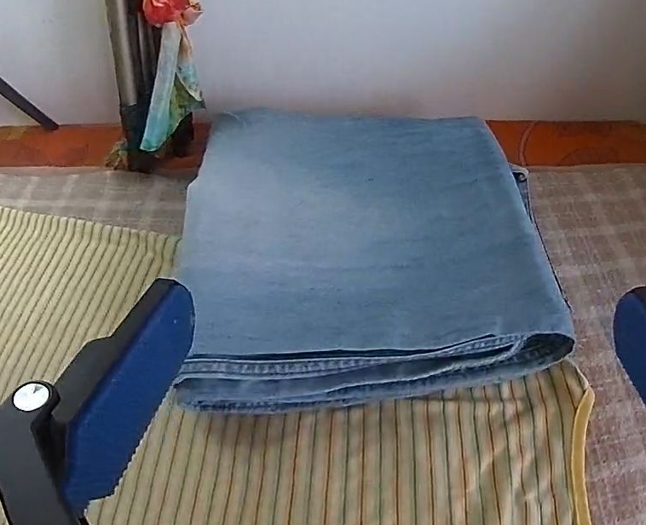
Input: Which object lies further away from the lens, the yellow striped sheet at <354, 522> or the light blue denim pants at <363, 232>? Format: JSON
Output: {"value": "light blue denim pants"}
Input: Say the depth of pixel <334, 99>. (in mm) Format: JSON
Output: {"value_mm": 510}
Input: Work out how far the folded metal stand at <124, 12> is from the camera's viewpoint. (in mm) Format: JSON
Output: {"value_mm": 376}
